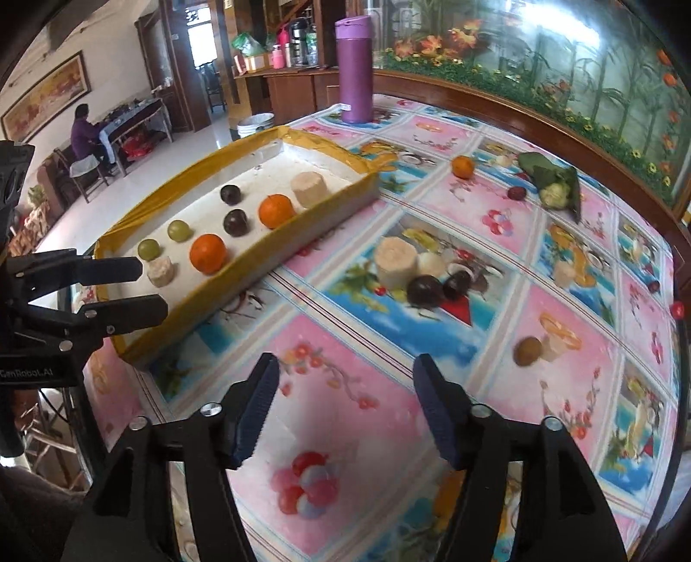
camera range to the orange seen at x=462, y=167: 11.3 inches
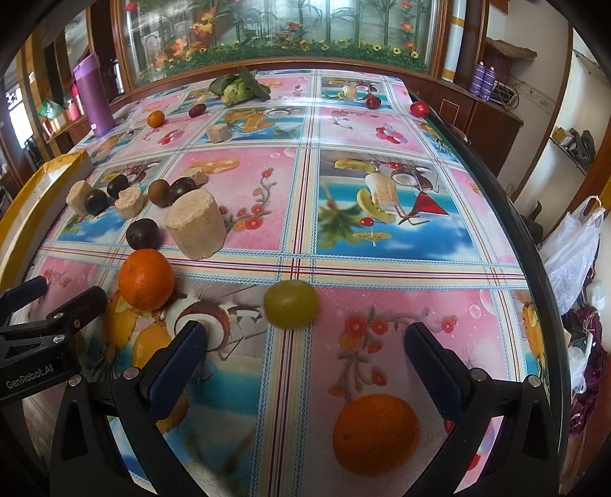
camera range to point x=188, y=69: 34.4 inches
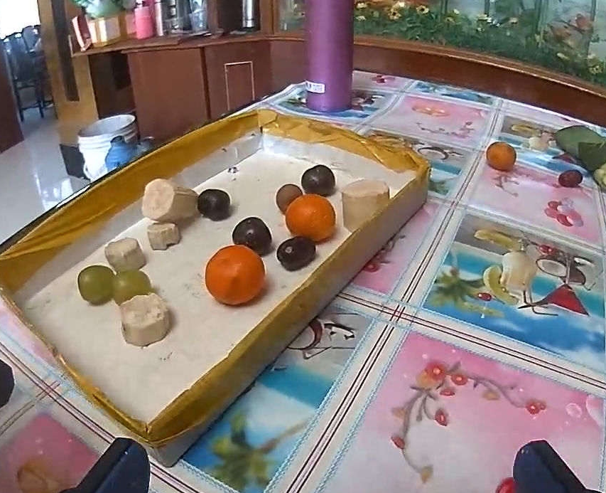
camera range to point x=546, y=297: 10.2 inches
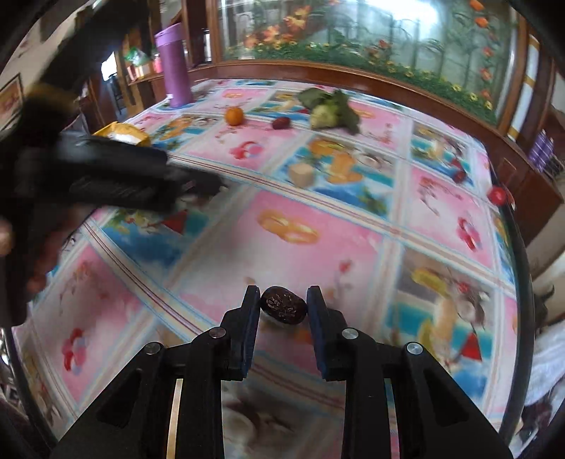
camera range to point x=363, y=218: 7.4 inches
